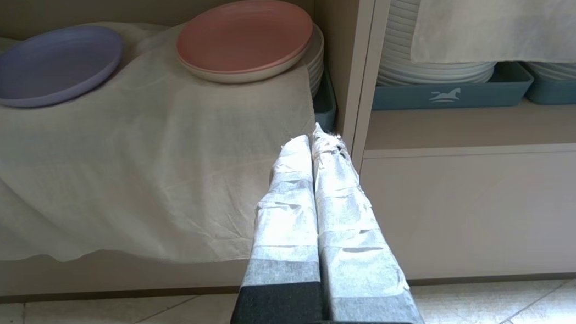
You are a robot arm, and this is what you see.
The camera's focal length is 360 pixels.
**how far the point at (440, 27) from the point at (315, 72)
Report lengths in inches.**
6.5in

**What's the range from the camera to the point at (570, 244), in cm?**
64.7cm

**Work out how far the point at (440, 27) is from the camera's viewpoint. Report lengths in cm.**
44.4cm

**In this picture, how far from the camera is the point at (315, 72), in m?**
0.480m

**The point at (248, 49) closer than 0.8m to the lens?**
yep

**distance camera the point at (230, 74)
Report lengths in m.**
0.430m

